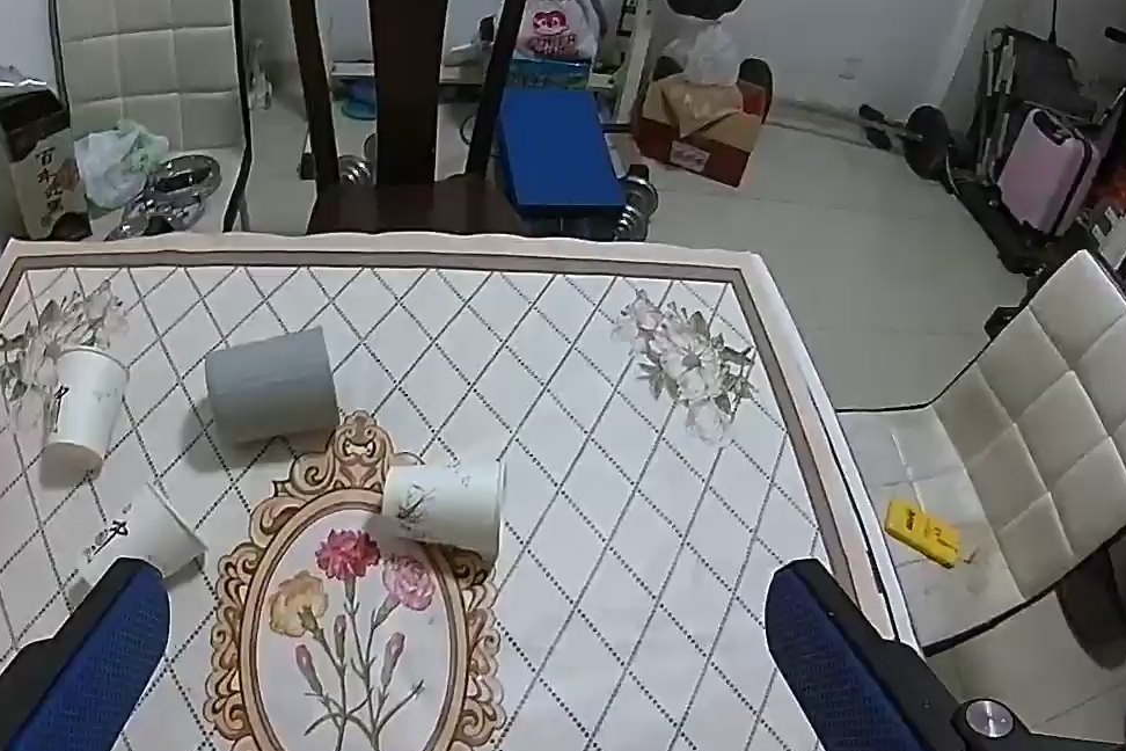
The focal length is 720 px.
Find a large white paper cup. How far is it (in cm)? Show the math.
Position in the image: (444, 505)
Edge pixels: (383, 500), (501, 510)
Apparent span = √((501 - 383)² + (510 - 500)²) = 118 px
Actual span ≈ 8.5 cm
Depth = focal length × actual span / apparent span = 720 × 8.5 / 118 = 51.9 cm
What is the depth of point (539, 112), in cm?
183.7
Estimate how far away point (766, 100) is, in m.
2.09
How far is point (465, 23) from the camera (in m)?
2.10
